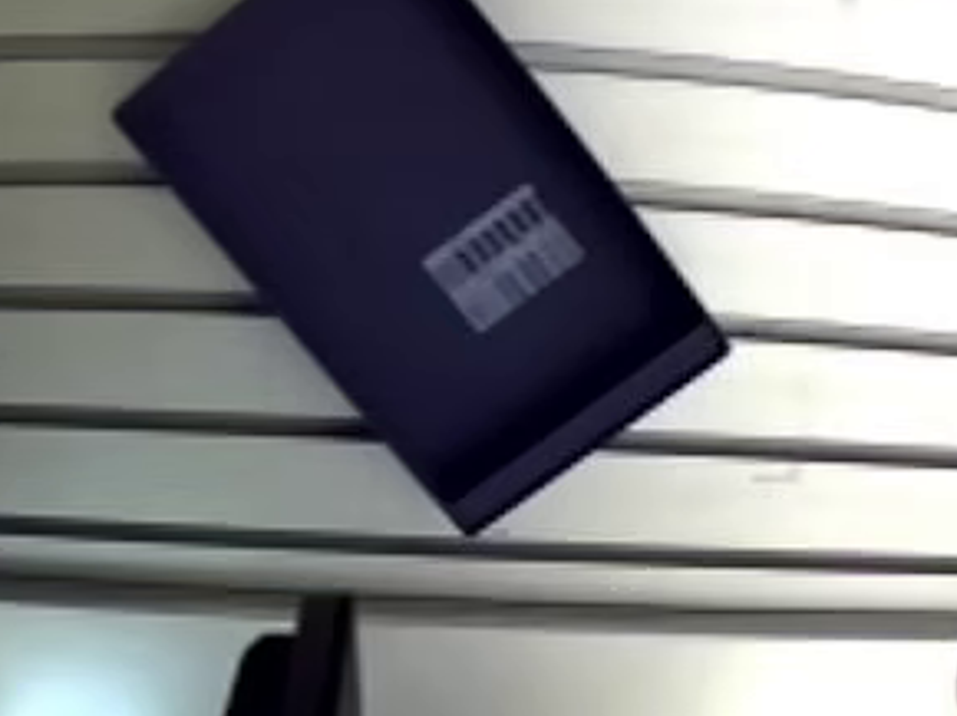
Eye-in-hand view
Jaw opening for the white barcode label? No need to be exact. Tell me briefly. It measures about 49 mm.
